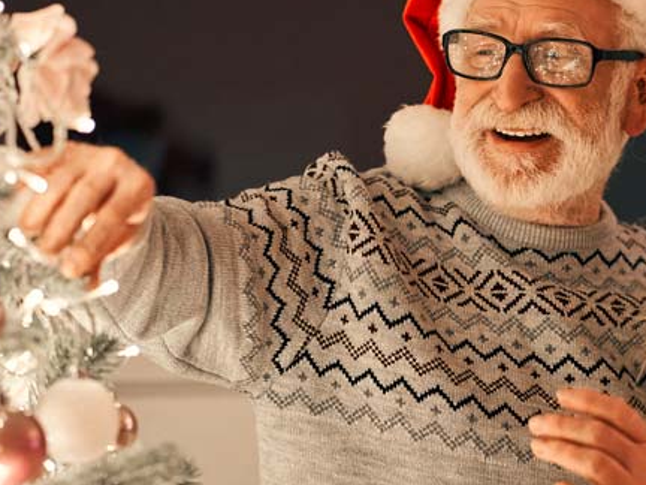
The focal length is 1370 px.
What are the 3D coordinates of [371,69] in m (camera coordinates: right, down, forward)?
(0.09, -0.30, 2.42)

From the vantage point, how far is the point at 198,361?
1.67 meters

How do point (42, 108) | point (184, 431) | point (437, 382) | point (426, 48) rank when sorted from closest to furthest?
point (42, 108), point (437, 382), point (426, 48), point (184, 431)

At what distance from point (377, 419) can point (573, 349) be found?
0.85ft

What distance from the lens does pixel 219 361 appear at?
1.67 metres

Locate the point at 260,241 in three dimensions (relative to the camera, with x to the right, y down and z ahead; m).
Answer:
(-0.07, 0.00, 1.65)

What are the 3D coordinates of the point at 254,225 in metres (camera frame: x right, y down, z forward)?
(-0.08, -0.02, 1.65)

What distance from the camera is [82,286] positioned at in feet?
3.51

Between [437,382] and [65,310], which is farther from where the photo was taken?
[437,382]

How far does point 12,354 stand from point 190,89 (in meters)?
1.35

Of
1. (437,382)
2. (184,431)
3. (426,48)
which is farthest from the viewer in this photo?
(184,431)

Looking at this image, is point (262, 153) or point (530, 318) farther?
point (262, 153)

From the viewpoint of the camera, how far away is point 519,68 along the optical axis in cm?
172

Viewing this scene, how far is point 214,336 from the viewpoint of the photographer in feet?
5.34

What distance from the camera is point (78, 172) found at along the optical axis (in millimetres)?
1117

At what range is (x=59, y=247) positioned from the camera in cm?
107

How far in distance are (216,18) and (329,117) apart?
0.84 ft

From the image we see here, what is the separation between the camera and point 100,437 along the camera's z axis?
960mm

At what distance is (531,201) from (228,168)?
2.60 ft

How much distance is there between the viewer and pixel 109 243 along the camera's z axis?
1.10m

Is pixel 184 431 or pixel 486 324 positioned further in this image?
pixel 184 431

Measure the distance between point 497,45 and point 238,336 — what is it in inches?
19.6

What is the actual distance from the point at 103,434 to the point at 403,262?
78 centimetres
